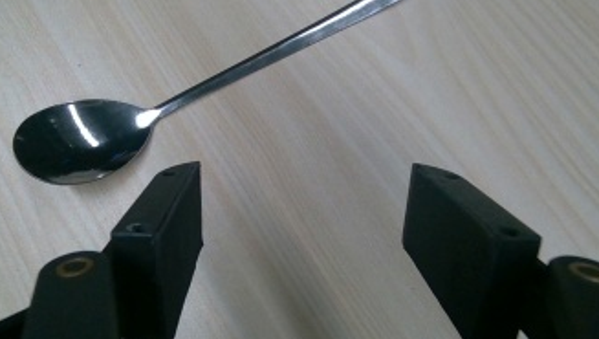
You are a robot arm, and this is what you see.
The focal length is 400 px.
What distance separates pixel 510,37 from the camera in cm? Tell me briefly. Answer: Approximately 19.6 centimetres.
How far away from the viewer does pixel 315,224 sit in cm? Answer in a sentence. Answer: Pixel 315,224 sits about 16.6 centimetres away.
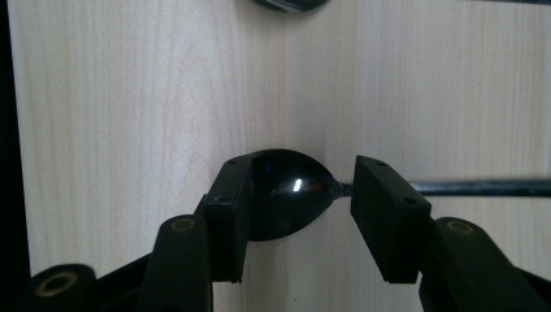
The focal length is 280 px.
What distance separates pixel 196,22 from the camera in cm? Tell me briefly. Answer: Approximately 11.3 centimetres.
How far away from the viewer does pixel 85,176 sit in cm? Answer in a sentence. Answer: Pixel 85,176 sits about 11.4 centimetres away.
